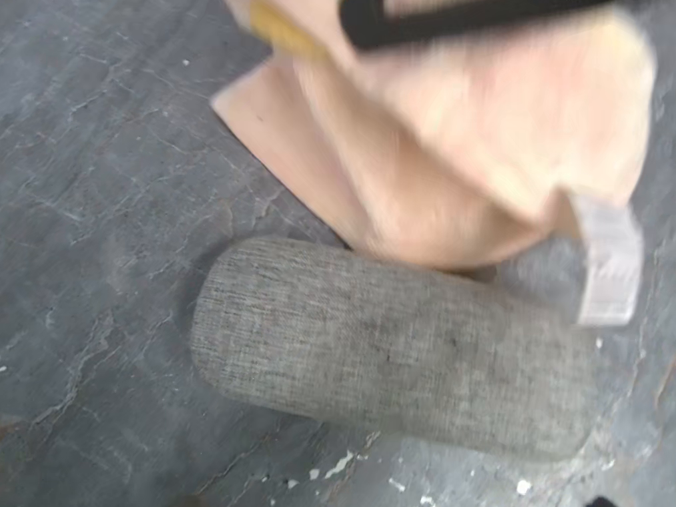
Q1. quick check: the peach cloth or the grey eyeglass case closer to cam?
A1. the peach cloth

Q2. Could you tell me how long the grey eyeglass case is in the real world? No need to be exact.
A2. around 16 cm

